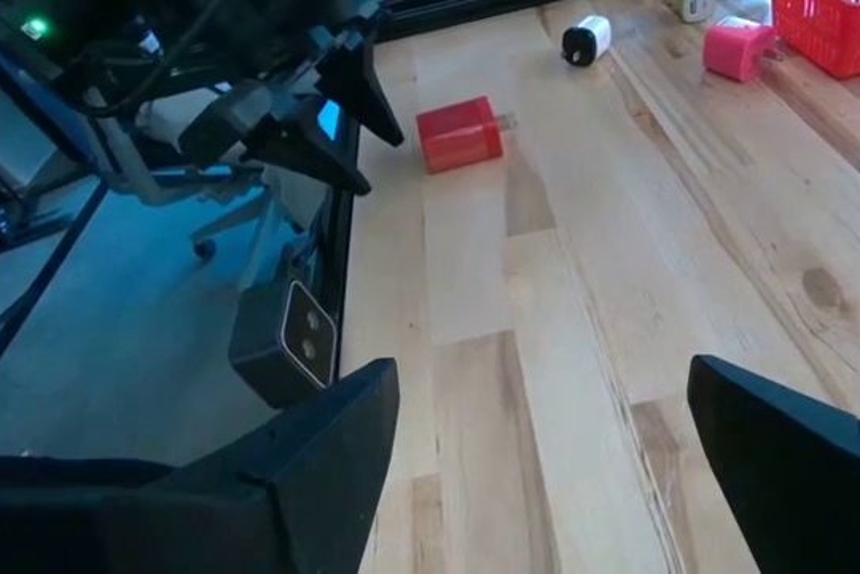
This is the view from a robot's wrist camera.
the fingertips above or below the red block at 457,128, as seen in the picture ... below
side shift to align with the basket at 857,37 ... right: 23 centimetres
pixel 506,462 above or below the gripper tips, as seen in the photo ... below
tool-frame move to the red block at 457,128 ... left: 5 centimetres, then up: 3 centimetres, then forward: 28 centimetres
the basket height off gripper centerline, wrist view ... up: 9 centimetres
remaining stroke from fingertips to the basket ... 29 centimetres
